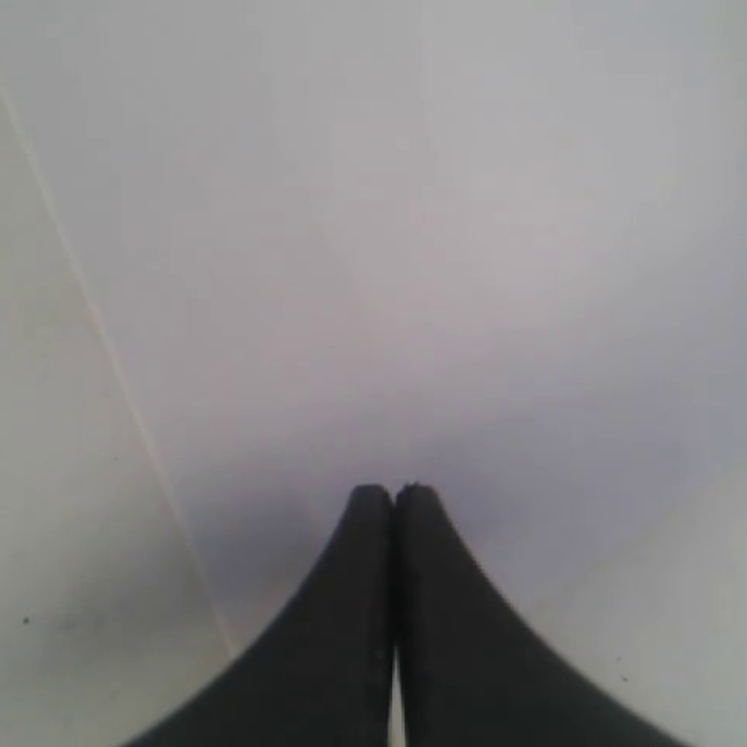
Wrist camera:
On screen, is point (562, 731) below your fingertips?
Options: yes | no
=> yes
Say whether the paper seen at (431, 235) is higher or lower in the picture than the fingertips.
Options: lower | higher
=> higher
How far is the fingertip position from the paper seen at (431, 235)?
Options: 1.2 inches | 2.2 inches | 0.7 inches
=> 2.2 inches
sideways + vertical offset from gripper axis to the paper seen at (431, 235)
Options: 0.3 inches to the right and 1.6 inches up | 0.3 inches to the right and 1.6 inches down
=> 0.3 inches to the right and 1.6 inches up
